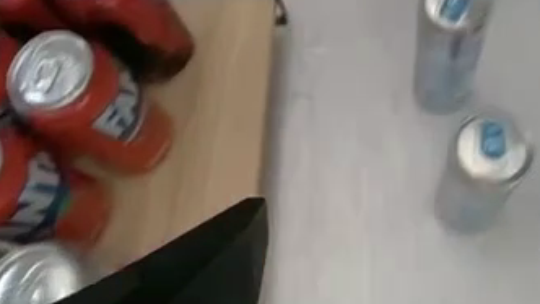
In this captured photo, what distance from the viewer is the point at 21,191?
0.34 meters

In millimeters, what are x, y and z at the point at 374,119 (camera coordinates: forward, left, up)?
(465, -95, 29)

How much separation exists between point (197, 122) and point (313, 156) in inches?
4.01

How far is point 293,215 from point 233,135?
84 mm

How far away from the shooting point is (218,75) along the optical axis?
46.0 centimetres

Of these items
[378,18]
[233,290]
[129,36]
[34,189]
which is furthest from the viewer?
[378,18]

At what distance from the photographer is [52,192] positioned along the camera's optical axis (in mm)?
361

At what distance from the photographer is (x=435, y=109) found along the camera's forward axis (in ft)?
1.48

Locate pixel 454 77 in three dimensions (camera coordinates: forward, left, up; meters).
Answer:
(0.396, -0.145, 0.059)

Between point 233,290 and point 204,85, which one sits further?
point 204,85

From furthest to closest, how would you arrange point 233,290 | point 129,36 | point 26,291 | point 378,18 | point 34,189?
point 378,18 > point 129,36 > point 34,189 > point 26,291 > point 233,290

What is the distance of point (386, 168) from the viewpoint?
44.7 cm

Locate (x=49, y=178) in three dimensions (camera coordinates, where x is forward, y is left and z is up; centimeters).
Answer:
(36.0, 13.6, -1.6)

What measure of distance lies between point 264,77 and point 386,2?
154 mm

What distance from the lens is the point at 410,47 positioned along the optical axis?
0.48m

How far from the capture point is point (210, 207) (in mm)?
421

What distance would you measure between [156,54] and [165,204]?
0.12 meters

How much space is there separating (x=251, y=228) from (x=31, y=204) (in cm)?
28.9

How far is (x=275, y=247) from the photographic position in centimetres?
44.5

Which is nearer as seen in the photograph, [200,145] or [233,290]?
[233,290]

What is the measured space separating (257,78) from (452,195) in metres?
0.19

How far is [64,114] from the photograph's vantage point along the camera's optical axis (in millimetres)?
339

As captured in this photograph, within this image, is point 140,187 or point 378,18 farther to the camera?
point 378,18
